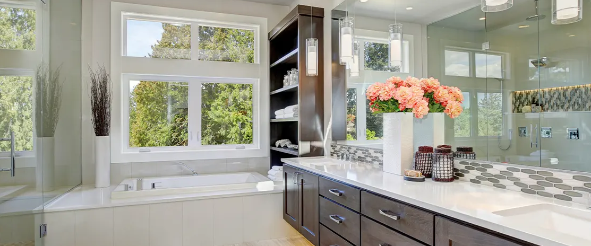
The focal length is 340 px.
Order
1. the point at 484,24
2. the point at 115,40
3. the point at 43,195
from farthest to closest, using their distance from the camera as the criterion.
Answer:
1. the point at 115,40
2. the point at 43,195
3. the point at 484,24

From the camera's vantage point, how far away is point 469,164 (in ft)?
5.85

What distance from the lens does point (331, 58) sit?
3.19 metres

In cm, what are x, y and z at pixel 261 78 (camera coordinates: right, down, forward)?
(-43, -57, 428)

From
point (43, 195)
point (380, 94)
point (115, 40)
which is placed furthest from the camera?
point (115, 40)

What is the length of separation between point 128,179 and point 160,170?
0.35 metres

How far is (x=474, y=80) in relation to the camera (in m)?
1.75

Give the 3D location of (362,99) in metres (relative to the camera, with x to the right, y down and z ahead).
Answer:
(0.56, -0.20, 2.82)

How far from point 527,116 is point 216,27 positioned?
3562 mm

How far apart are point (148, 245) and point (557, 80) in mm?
3114

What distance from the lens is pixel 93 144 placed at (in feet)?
12.1

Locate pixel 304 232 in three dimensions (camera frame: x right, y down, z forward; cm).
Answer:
(7, 85, 262)

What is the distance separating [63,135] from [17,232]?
1.12 m

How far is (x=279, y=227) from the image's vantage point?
3.33m

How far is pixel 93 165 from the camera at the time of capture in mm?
3710

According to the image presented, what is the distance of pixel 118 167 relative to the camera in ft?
12.4

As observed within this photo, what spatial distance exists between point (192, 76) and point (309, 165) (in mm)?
2083

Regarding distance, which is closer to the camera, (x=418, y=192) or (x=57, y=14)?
(x=418, y=192)

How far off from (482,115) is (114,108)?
360 cm

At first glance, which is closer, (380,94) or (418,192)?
(418,192)

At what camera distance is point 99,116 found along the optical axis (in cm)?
352

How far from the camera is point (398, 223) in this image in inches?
59.0
